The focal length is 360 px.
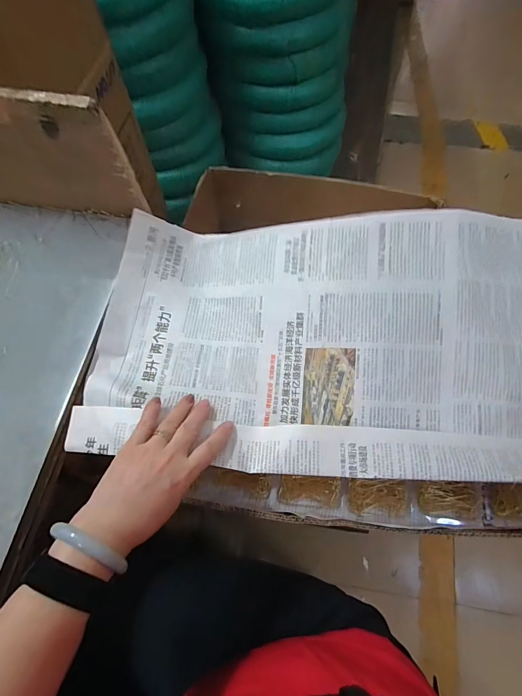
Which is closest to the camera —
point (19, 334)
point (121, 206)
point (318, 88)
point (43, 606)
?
point (43, 606)

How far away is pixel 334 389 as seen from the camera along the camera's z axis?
400 millimetres

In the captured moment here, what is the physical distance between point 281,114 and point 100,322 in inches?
45.21

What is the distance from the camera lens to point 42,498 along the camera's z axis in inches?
14.36

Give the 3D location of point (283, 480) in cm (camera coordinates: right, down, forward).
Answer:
(2.8, 16.4, 41.9)

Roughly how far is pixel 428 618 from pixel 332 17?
5.690ft

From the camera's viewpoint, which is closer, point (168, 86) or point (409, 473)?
point (409, 473)

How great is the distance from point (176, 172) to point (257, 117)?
1.075 ft

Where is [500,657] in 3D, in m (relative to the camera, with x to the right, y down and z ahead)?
(0.645, 0.836, 0.842)

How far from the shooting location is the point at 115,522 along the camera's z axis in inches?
11.36

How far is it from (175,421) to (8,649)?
0.664 ft

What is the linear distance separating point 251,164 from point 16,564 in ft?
4.629

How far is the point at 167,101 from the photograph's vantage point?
1.152 m

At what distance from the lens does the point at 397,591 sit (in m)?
0.907

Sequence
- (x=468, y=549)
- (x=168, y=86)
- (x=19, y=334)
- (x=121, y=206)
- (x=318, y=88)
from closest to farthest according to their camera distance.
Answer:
(x=19, y=334) → (x=121, y=206) → (x=468, y=549) → (x=168, y=86) → (x=318, y=88)

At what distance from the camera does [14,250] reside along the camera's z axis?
0.510 metres

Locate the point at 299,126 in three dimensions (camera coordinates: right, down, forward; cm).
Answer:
(14.0, -75.4, 132.7)

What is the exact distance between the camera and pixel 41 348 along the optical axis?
430 millimetres

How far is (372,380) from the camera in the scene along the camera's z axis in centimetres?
39.0

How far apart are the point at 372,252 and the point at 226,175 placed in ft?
2.290

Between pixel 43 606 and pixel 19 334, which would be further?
pixel 19 334

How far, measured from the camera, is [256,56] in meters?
1.142

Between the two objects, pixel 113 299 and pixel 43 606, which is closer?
pixel 43 606
